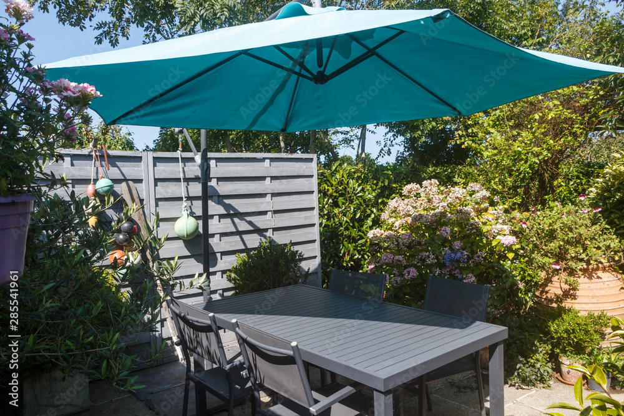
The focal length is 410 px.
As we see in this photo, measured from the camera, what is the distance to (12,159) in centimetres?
120

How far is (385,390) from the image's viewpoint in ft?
5.65

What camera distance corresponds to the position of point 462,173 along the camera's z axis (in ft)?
19.9

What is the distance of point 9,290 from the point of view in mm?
1593

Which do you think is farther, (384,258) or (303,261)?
(303,261)

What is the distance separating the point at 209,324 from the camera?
229cm

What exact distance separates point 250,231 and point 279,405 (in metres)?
2.63

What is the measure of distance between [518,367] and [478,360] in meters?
0.95

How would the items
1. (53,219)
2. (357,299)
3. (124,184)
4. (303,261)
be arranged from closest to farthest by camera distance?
(53,219)
(357,299)
(124,184)
(303,261)

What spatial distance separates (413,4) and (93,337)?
44.9 feet

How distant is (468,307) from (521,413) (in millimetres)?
884

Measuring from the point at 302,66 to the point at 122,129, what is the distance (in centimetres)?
1193

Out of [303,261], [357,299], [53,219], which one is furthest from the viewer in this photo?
[303,261]

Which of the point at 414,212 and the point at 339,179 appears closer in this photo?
the point at 414,212

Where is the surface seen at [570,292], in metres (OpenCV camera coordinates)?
(2.23, 0.73, 3.50)

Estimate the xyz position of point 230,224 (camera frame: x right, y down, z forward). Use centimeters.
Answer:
(-90, 18, 450)

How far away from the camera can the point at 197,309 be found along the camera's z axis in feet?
8.51

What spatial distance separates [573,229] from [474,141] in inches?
102

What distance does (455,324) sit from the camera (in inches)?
95.6

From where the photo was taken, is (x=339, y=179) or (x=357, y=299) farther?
(x=339, y=179)

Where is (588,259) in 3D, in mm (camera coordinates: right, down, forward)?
(2383, 441, 3492)

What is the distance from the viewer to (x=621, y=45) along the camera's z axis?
4.91 m

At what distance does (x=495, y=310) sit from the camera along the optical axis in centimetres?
360
